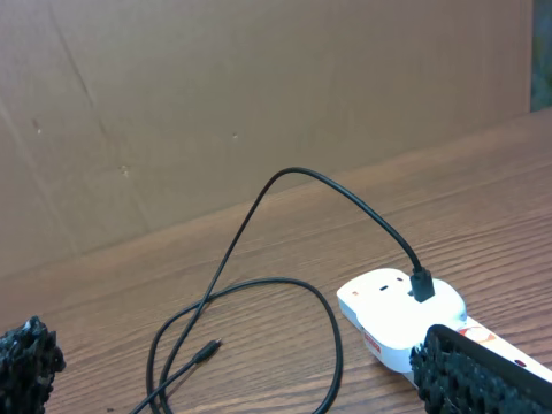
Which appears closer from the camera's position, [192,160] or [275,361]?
[275,361]

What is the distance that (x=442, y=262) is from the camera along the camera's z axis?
0.388 meters

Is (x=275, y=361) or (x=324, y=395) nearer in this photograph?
(x=324, y=395)

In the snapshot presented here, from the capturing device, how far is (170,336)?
1.287 ft

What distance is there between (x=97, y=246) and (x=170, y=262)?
0.669 ft

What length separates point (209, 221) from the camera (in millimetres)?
625

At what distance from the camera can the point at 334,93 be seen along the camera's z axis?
60.1 centimetres

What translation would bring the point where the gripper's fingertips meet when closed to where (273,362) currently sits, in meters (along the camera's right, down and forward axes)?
(0.006, 0.103, 0.235)

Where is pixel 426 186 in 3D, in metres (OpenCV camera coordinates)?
(0.205, -0.028, 0.532)

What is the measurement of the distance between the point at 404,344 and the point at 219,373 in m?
0.168

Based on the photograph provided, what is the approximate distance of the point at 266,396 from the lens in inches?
11.88

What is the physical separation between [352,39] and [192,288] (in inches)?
17.01

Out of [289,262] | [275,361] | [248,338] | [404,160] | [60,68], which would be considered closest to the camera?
[275,361]

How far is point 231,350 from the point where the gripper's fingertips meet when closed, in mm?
282

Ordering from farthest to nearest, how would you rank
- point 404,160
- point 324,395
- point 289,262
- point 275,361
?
point 404,160
point 289,262
point 275,361
point 324,395

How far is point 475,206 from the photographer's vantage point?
461mm

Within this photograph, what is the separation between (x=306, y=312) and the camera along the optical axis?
37.5 cm

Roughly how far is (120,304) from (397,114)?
51.2cm

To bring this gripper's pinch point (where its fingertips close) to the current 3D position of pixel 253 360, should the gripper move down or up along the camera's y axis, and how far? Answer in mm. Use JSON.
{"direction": "down", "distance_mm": 105}

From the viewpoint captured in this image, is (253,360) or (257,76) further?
(257,76)

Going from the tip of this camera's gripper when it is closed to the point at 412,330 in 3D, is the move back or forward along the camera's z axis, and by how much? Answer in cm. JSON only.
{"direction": "forward", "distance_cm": 16.3}

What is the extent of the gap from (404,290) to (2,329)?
538mm

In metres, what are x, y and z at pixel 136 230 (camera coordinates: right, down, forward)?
(-0.250, 0.042, 0.646)

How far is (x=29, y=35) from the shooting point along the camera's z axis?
51.1cm

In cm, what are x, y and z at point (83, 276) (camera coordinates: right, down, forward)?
(-30.8, 11.1, 56.9)

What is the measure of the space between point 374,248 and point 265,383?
7.94 inches

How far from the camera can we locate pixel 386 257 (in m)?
0.421
